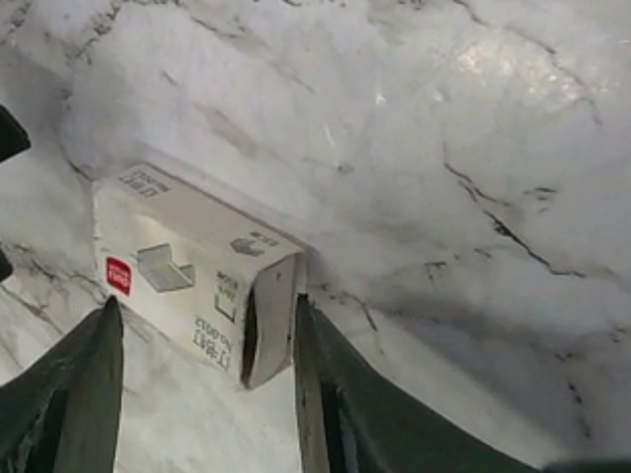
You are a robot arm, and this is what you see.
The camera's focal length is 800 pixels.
the surface at (77, 67) camera depth	20.1 cm
the surface at (344, 401) camera depth	9.9 cm
the surface at (69, 53) camera depth	20.2 cm
the surface at (122, 451) camera depth	25.9 cm
the surface at (577, 364) camera depth	13.4 cm
the surface at (269, 112) camera depth	16.1 cm
depth of the surface at (162, 310)	18.3 cm
